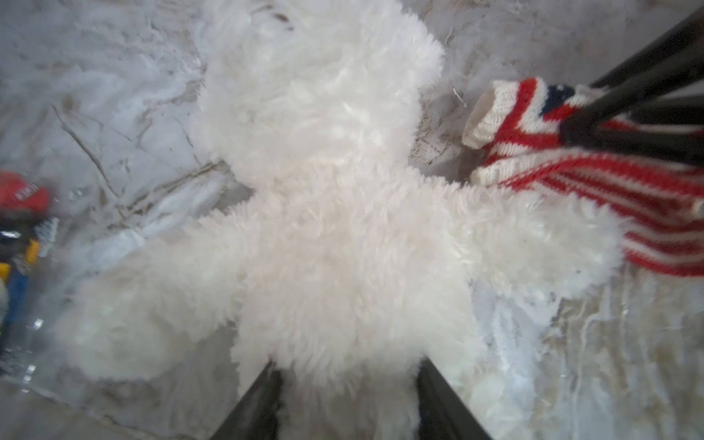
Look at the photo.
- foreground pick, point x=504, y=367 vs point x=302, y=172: Point x=302, y=172
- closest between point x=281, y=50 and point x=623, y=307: Point x=281, y=50
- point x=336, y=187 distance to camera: 0.10 m
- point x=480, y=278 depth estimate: 0.11 m
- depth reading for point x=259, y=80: 0.11 m
